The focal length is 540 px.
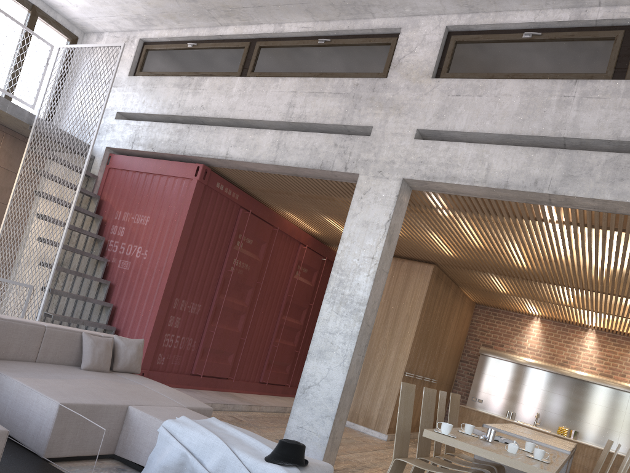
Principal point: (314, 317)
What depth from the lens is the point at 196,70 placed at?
7662 millimetres

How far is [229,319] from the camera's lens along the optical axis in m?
8.60

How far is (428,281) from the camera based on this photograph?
9536 mm

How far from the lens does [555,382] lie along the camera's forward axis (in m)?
11.6

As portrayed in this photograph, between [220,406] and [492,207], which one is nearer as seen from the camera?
[492,207]

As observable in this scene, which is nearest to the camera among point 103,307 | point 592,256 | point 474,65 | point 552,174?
point 552,174

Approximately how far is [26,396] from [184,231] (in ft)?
12.8

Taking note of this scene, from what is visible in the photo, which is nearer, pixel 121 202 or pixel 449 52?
pixel 449 52

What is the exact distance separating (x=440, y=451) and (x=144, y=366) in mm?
3983

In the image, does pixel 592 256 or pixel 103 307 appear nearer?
pixel 592 256

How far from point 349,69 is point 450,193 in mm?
2035

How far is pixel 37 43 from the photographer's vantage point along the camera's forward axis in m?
8.29

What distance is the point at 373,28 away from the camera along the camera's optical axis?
20.6ft

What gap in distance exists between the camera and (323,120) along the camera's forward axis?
21.0 ft

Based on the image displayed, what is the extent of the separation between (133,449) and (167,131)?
5.08m

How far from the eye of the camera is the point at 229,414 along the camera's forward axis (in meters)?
7.55

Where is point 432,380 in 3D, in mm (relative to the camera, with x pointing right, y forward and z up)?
(2424, 11158, -1303)

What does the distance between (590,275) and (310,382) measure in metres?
4.41

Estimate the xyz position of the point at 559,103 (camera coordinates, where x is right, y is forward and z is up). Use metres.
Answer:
(2.34, 5.16, 2.05)

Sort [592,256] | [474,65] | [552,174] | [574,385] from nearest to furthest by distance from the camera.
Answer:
[552,174] < [474,65] < [592,256] < [574,385]

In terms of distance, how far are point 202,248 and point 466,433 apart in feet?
14.9

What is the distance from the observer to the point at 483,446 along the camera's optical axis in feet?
14.4

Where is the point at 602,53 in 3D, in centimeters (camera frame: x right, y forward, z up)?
(275, 516, 252)
